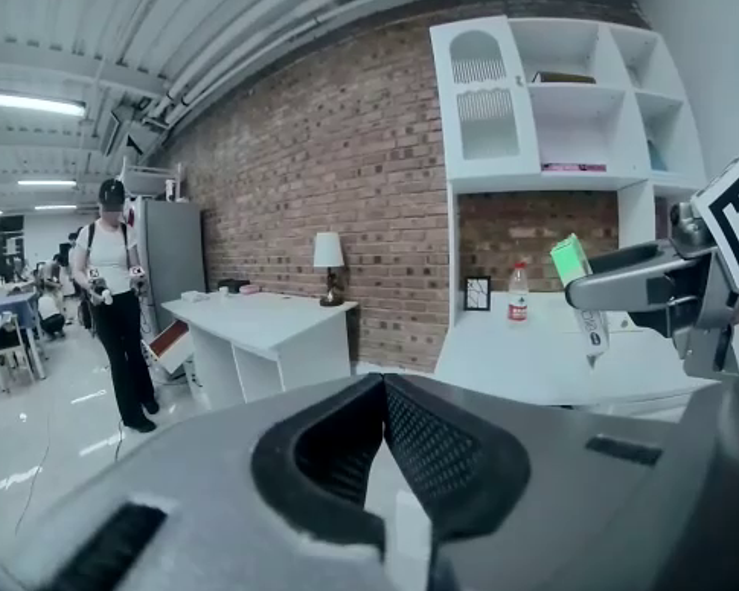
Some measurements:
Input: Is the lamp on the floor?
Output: No, it's on a table.
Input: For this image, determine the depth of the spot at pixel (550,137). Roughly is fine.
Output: 0.6 m.
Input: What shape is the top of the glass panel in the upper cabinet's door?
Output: Rounded arch
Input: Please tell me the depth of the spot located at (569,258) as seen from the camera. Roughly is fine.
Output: 0.2 m.
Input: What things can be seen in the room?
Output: There are robot grippers, a white desk with shelves above it, a bottle with a red cap, a picture frame, a lamp on a white table, a brick wall, a grey cabinet and several people.
